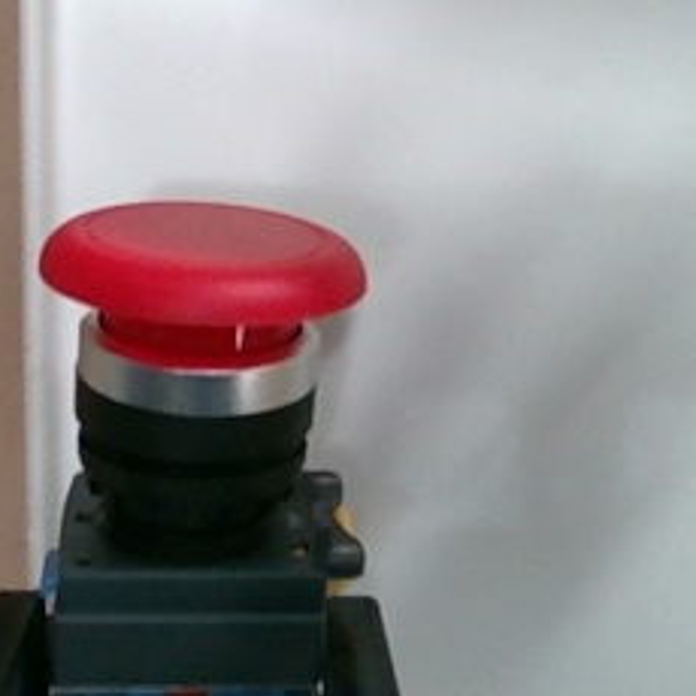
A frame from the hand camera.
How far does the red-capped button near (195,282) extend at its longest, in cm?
3.6 cm.
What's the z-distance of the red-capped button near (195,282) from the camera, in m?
0.129 m.
